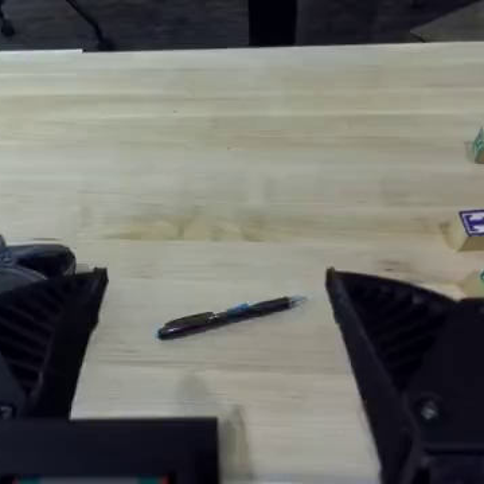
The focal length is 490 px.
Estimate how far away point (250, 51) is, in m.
0.68
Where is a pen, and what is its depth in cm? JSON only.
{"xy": [203, 321], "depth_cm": 46.6}
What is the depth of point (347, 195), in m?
0.54
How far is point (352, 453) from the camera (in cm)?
40.4
